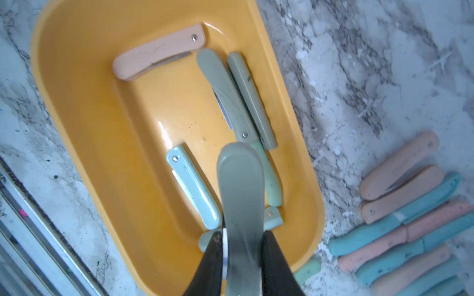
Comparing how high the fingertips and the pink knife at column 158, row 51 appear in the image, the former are lower.
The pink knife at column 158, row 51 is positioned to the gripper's left.
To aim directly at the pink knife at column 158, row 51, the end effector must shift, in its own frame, up.
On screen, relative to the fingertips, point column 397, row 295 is lower.
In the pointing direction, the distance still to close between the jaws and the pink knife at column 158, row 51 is 5 inches.
